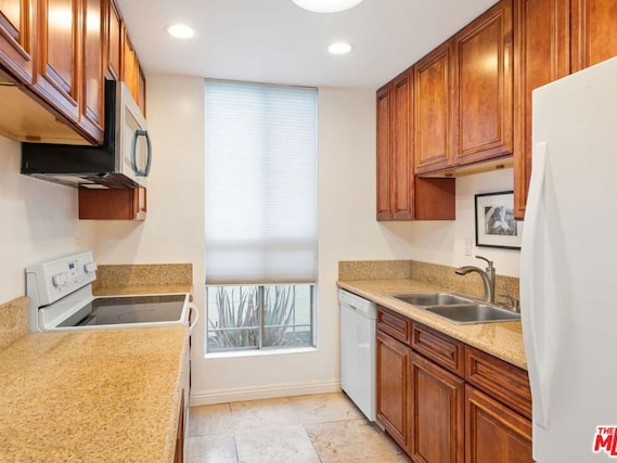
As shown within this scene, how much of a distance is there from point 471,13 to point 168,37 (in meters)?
1.65

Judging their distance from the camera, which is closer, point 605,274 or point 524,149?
point 605,274

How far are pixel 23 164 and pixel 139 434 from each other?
4.38 feet

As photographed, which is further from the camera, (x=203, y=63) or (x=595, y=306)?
(x=203, y=63)

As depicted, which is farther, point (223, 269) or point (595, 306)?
point (223, 269)

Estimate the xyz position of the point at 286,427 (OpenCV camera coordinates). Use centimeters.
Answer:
(-14, 129, 265)

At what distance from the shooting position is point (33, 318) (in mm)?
1621

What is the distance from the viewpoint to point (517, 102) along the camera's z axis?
72.8 inches

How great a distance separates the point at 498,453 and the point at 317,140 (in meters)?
2.37

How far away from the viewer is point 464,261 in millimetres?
2757

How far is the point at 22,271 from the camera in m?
1.63

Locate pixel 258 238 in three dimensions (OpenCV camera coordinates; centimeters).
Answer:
(-39, 5, 309)

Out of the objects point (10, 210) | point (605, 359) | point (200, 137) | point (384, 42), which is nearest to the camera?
point (605, 359)

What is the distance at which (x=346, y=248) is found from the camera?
3273 mm

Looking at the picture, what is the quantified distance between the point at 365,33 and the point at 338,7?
0.47 m

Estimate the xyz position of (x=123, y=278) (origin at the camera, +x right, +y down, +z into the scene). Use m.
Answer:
(-1.31, 0.33, 2.81)

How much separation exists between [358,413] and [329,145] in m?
2.02

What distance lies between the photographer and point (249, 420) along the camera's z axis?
275cm

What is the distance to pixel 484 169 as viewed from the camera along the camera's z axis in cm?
245

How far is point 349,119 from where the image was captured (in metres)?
3.26

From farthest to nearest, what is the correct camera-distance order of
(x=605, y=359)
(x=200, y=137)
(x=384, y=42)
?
1. (x=200, y=137)
2. (x=384, y=42)
3. (x=605, y=359)

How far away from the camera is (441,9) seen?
2.03 metres

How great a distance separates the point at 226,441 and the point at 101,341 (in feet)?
4.36
